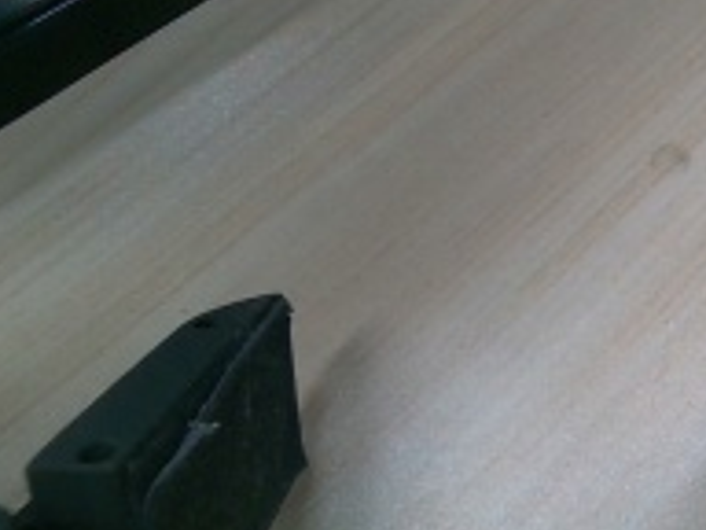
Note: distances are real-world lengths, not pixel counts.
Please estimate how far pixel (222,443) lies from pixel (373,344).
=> 39 mm.
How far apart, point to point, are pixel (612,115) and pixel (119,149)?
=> 79 mm.
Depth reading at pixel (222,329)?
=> 85 mm.
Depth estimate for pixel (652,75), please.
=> 128 mm.
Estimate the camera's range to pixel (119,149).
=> 138 mm.
